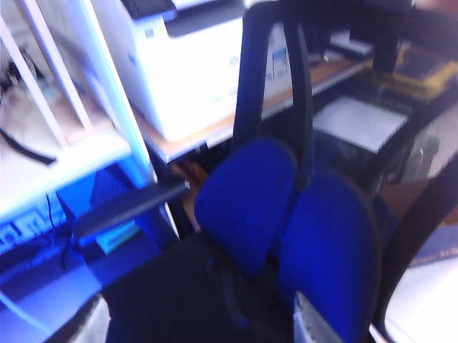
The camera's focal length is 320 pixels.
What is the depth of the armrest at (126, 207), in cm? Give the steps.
True size ~ 25.6 cm
Edge pixels: (74, 231), (185, 181)
Apparent size = sqrt((185 - 74)**2 + (231 - 181)**2) = 122 px
Distance from the camera = focal length * true size / apparent size = 320 * 25.6 / 122 = 67.1 cm
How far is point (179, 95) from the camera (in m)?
0.75
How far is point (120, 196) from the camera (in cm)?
73.7
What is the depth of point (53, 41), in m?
0.63
